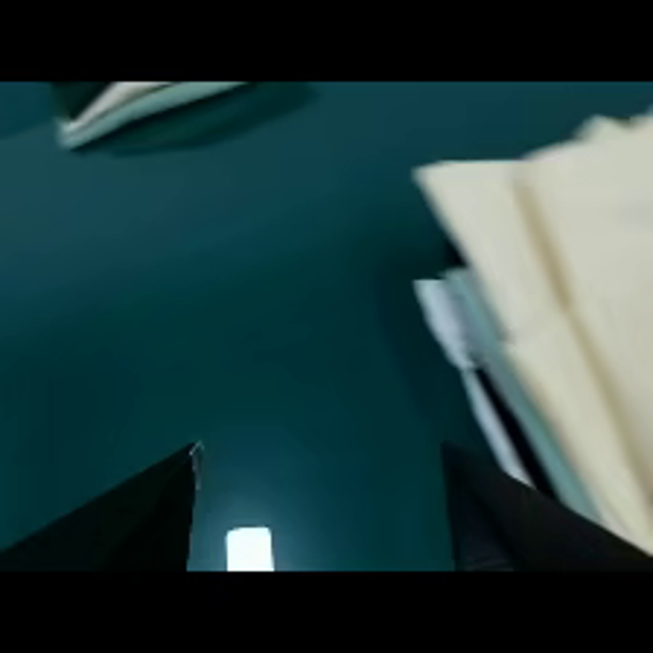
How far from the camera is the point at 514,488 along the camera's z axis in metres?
0.142

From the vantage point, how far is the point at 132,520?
0.121 m

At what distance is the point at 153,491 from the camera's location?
5.31 inches

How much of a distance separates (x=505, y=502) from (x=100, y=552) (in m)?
0.079

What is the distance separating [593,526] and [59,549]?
0.313 ft

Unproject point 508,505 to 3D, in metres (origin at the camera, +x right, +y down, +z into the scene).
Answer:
(0.045, 0.029, 0.134)

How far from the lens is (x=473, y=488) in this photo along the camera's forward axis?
15.0 cm

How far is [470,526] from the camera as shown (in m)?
0.155

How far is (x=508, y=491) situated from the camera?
0.140 metres

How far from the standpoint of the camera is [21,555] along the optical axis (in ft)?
0.349

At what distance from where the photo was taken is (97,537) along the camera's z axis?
113 millimetres

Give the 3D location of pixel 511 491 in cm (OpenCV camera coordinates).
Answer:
(4.8, 2.7, 14.0)

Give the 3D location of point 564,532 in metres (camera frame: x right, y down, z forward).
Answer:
(0.050, 0.030, 0.120)

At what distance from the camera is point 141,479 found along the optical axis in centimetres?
14.1
